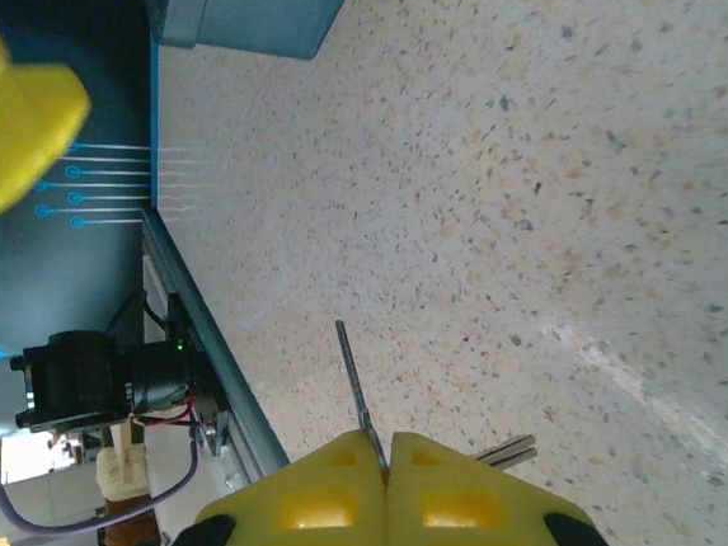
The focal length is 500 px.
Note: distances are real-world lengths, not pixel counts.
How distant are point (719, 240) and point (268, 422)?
33.5cm

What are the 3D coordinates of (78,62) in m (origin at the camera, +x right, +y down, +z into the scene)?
(-0.350, -0.258, 0.616)

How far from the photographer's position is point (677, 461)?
4.60 inches

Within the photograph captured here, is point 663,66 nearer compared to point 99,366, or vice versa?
point 663,66

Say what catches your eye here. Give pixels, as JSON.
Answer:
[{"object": "thin silvery metal key", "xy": [355, 379]}]

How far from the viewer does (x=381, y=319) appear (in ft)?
0.731

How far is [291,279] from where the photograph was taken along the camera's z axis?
304 mm

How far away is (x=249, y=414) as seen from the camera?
400 millimetres

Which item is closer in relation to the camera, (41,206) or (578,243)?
(578,243)

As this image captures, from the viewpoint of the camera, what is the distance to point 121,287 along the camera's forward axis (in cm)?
78.8

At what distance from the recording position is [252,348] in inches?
14.91

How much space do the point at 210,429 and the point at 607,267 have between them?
412mm

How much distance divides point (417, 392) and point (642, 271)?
10.8 cm

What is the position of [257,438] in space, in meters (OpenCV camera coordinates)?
(-0.082, 0.128, 0.385)

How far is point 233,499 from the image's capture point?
6.8cm

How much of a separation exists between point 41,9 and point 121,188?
228 mm

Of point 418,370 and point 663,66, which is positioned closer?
point 663,66

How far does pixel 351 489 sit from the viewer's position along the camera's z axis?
2.77 inches
